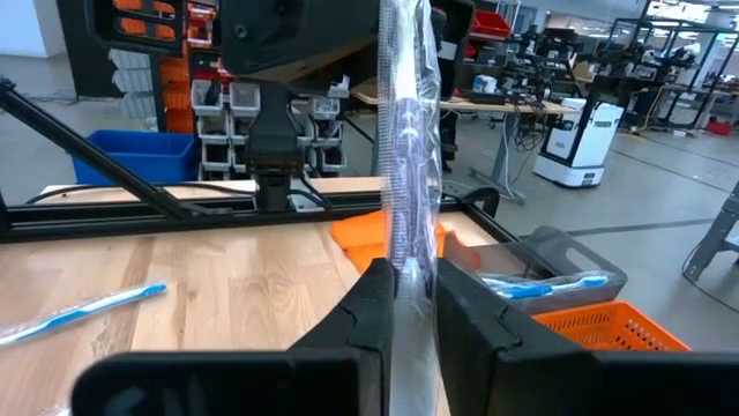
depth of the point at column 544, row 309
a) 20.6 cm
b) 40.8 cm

b) 40.8 cm

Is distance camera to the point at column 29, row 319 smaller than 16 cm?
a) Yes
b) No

b) No

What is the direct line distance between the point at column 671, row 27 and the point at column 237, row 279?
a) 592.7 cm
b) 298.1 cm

a) 592.7 cm

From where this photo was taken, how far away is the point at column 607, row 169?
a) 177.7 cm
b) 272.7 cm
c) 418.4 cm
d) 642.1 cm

c) 418.4 cm

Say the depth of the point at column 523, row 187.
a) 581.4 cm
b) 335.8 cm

b) 335.8 cm

